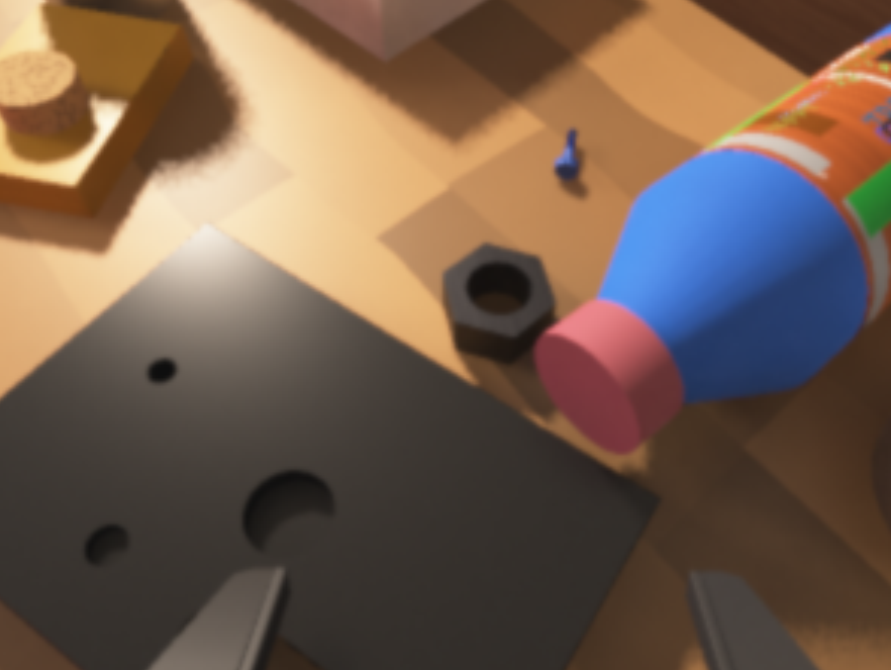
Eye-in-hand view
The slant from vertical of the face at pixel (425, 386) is 90°.
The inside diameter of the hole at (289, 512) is 0.018 metres.
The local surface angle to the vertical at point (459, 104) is 90°.
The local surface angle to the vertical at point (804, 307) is 37°.
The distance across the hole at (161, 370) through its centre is 0.006 metres.
